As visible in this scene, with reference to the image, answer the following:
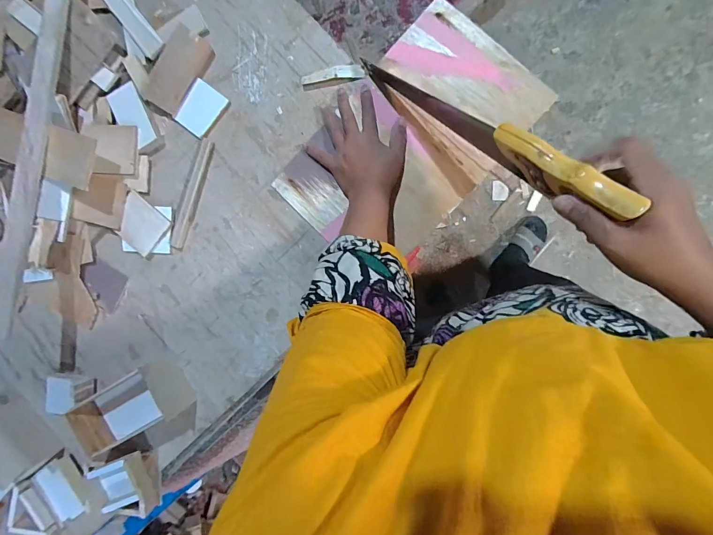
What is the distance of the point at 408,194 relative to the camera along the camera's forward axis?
508 millimetres

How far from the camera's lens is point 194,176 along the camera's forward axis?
1.818 ft

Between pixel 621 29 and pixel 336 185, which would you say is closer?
pixel 336 185

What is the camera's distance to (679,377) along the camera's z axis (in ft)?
0.697

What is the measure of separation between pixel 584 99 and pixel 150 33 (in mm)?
1159

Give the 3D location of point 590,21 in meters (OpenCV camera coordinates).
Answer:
(0.707, -0.743, 1.064)

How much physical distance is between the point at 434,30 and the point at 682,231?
1.334 ft

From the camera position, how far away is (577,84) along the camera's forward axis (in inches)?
42.35

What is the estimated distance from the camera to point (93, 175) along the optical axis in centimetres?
52.1

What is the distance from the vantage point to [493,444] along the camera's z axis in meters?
0.177

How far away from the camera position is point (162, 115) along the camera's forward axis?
553mm

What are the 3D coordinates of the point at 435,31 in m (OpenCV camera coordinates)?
(0.110, -0.329, 0.491)

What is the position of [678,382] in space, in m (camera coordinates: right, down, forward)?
(0.191, 0.068, 0.209)

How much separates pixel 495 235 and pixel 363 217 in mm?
836

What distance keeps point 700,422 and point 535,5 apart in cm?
131.2

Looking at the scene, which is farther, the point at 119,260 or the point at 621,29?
the point at 621,29

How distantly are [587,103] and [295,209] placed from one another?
1.054 m

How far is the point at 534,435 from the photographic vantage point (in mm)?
176

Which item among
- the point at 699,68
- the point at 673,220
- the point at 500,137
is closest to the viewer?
the point at 673,220

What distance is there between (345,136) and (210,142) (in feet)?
0.717

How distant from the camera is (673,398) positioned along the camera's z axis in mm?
199

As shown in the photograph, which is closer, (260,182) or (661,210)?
(661,210)

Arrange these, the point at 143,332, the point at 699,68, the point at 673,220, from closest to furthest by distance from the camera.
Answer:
the point at 673,220 → the point at 143,332 → the point at 699,68
